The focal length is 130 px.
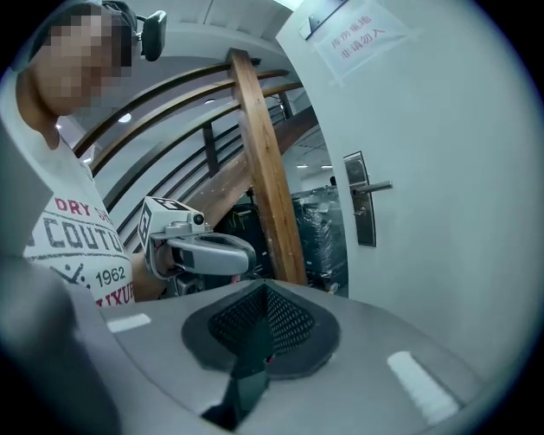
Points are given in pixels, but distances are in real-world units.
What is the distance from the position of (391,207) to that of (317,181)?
293.6 cm

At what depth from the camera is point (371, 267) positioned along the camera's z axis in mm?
438

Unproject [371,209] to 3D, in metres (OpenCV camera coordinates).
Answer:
(0.348, -0.027, 0.395)

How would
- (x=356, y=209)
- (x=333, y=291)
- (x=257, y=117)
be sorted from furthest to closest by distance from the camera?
(x=333, y=291)
(x=257, y=117)
(x=356, y=209)

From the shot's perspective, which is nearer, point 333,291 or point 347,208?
point 347,208

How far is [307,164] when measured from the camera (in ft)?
10.124

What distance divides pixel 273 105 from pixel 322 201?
273.5cm

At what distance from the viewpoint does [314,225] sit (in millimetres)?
1174

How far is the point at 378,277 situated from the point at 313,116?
159.9 cm

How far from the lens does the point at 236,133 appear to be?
6.714 feet

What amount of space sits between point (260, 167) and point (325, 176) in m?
2.696

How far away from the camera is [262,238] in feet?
4.396

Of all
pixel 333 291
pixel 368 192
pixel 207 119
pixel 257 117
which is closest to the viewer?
pixel 368 192

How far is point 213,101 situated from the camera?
1752 millimetres

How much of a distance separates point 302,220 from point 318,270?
56.7 cm

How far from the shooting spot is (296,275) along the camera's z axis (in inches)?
30.86

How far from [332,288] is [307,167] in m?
2.713

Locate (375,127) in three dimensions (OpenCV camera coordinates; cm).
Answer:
(32.9, -28.4, 30.2)

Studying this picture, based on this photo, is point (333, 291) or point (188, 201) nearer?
point (188, 201)

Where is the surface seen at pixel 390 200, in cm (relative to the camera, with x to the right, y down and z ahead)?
(38.0, -5.5, 33.5)

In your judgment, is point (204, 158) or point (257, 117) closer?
point (257, 117)

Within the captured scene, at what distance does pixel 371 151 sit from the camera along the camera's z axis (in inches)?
13.55

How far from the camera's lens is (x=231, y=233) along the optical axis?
1178 millimetres
